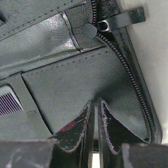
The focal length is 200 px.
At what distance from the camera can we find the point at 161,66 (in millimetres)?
122

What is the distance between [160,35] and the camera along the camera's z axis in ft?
0.373

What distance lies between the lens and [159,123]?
0.467 feet

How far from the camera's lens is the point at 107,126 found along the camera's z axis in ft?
0.305

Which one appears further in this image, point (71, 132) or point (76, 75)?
point (76, 75)

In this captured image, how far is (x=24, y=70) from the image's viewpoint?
0.169 m

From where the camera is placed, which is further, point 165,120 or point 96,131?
point 96,131

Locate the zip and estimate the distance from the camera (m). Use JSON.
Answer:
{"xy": [114, 48], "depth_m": 0.116}

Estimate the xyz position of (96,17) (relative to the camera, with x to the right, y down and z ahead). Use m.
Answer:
(0.007, -0.039, 0.112)

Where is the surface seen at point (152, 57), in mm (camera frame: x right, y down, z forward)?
(45, -17, 122)

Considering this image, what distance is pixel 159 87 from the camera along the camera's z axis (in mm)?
129

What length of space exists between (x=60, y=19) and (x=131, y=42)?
0.049 m

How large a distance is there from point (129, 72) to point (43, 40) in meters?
0.067

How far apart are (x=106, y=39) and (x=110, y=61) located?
0.063ft

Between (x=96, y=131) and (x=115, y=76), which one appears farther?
(x=96, y=131)

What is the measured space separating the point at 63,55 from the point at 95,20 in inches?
1.60

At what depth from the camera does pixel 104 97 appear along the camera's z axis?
144 millimetres

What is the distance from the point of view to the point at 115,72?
13.2 centimetres
